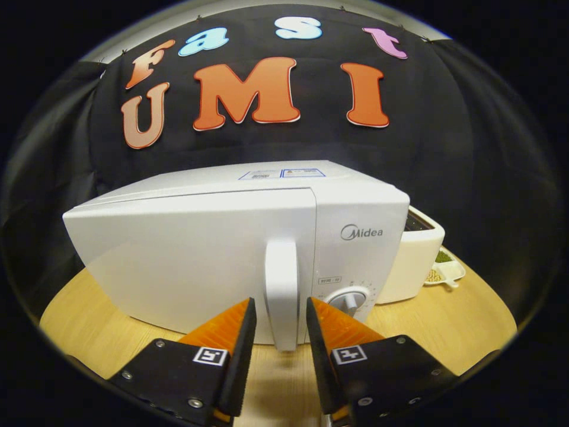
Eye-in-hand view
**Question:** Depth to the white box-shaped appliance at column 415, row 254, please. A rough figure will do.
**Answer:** 22 cm

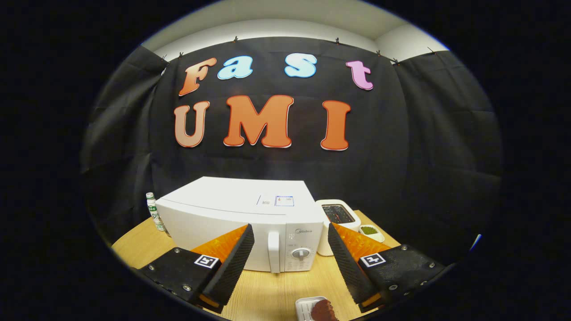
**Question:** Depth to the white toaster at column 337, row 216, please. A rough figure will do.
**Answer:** 38 cm

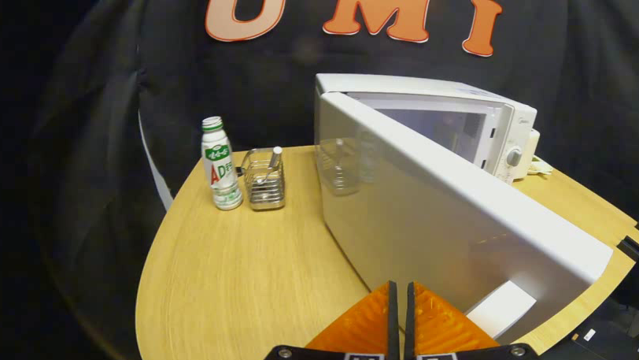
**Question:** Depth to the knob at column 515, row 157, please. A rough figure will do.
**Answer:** 39 cm

